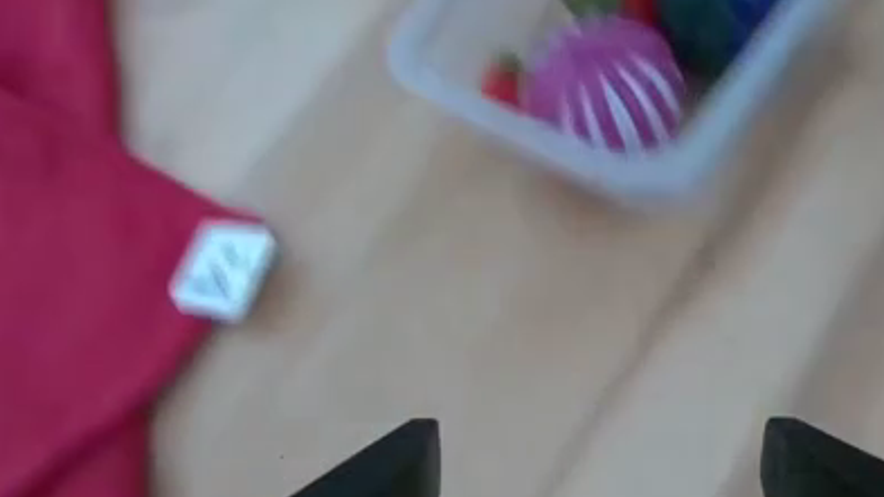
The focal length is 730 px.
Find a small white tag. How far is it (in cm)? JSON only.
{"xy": [228, 259], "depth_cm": 27.3}
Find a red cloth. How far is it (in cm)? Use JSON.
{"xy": [52, 338], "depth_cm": 28.5}
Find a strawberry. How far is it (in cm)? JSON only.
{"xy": [502, 77], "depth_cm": 27.0}
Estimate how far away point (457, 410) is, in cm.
24.3
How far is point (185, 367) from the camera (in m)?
0.276
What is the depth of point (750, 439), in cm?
21.7
